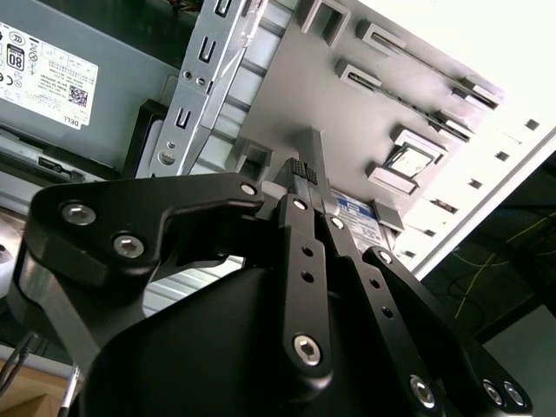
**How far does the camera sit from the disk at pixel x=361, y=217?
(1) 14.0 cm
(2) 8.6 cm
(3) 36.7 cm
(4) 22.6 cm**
3

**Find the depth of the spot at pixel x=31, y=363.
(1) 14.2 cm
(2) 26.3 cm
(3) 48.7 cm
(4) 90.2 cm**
4

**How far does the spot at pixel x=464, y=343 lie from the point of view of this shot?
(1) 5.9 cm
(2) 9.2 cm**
2

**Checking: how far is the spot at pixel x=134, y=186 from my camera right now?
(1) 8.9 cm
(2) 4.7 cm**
1

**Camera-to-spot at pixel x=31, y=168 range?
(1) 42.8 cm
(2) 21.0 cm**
2

